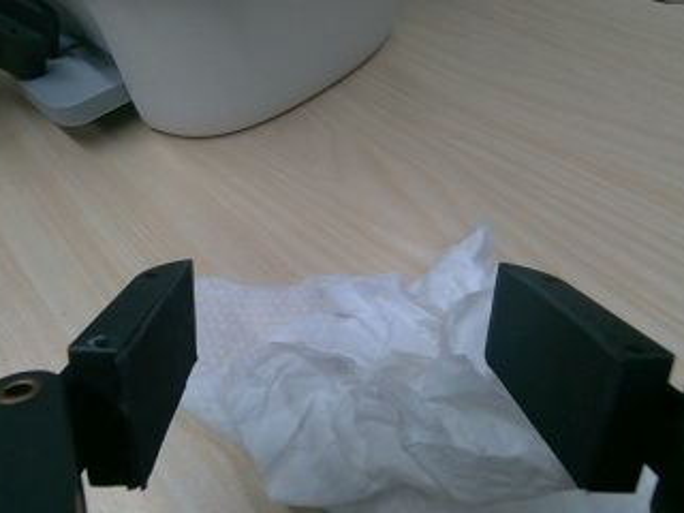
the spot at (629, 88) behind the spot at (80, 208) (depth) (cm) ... 6.2
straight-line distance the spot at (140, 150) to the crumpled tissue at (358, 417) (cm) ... 16.2
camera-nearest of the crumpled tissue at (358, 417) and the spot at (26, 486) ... spot at (26, 486)
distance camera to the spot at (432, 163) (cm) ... 21.9
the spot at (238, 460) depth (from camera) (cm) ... 13.8
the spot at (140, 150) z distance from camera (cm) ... 21.9
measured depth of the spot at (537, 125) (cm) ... 23.8
